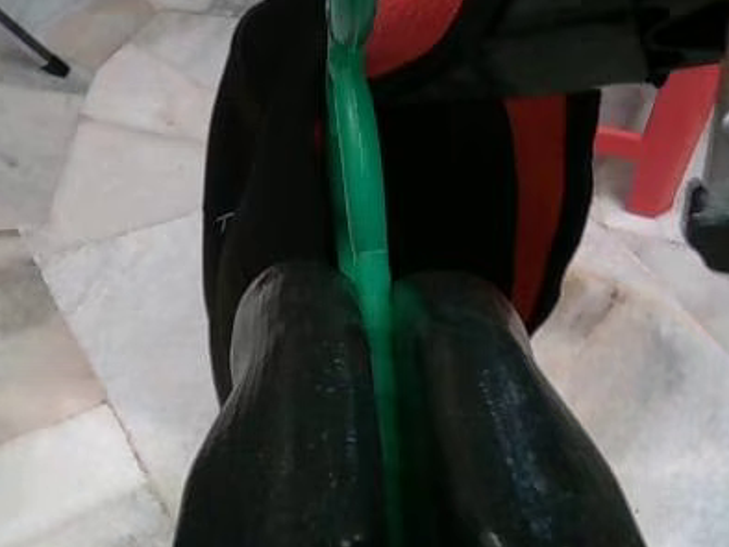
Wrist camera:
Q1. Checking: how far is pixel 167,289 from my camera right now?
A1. 88.3 centimetres

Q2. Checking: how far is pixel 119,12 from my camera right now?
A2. 105.8 centimetres

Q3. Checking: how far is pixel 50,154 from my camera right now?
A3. 95.8 centimetres

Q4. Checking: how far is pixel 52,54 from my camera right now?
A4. 98.9 centimetres

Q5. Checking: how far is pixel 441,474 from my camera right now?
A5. 6.3 centimetres

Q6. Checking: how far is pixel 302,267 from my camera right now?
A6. 9.0 centimetres

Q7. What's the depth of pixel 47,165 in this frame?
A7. 95.2 centimetres

